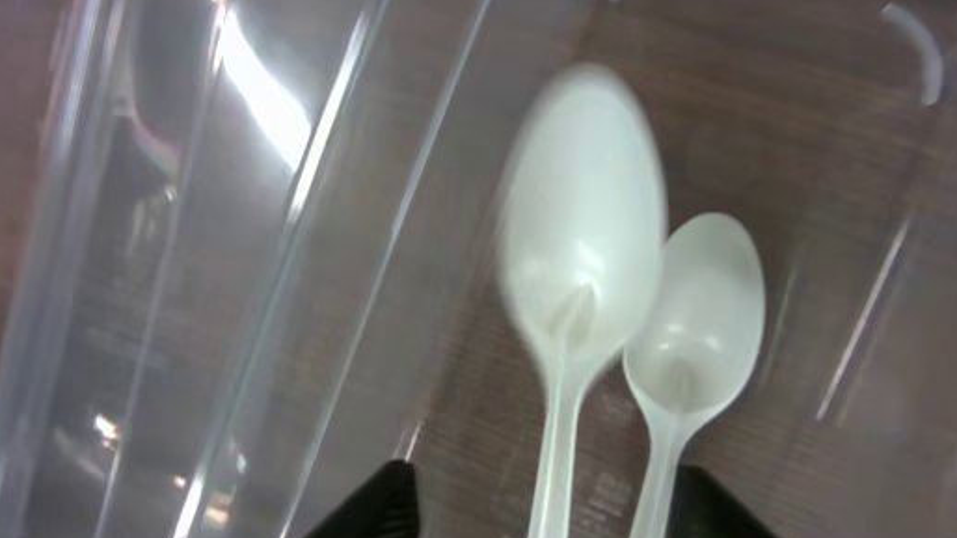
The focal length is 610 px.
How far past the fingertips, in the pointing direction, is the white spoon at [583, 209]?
The remaining forward travel before the fingers are even with the white spoon at [583, 209] is 0.103 metres.
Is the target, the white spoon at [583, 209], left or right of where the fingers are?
The white spoon at [583, 209] is positioned to the gripper's right.
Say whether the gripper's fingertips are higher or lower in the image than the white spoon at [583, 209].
In the image, the gripper's fingertips appear lower than the white spoon at [583, 209].
